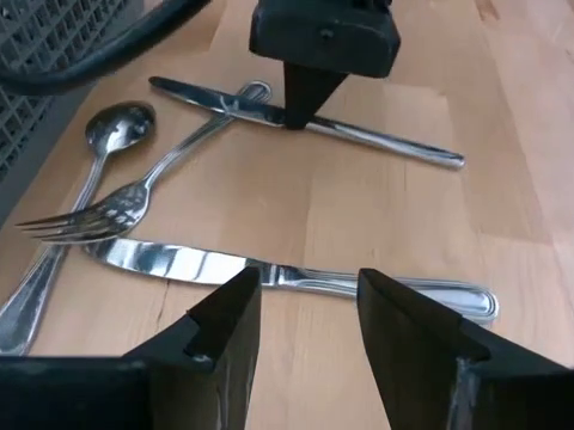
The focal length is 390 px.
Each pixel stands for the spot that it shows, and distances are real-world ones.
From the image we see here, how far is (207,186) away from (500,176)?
0.612ft

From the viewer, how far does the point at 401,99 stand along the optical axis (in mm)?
293

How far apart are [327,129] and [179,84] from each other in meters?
0.111

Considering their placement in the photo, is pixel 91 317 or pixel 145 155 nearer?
pixel 91 317

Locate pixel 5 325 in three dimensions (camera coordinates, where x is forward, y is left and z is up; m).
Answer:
(0.170, 0.131, -0.052)

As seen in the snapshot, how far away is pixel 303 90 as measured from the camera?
0.237 m

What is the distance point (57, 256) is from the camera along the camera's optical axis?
0.193 meters

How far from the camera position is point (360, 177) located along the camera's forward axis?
245mm

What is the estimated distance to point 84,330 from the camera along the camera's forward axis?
175 mm

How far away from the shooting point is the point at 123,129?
23.8 centimetres

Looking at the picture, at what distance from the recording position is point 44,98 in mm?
219

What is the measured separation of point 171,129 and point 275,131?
0.069m

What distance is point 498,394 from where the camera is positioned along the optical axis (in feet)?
0.164

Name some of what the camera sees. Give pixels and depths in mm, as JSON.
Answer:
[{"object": "knife", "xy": [272, 269], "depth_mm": 199}, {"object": "fork", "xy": [133, 190], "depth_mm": 216}, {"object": "spoon", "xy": [67, 239], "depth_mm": 199}]

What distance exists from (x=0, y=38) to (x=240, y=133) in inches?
5.41

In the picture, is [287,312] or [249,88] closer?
[287,312]

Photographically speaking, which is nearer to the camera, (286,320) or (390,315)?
(390,315)

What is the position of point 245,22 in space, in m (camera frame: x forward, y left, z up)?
(0.336, 0.036, 0.168)
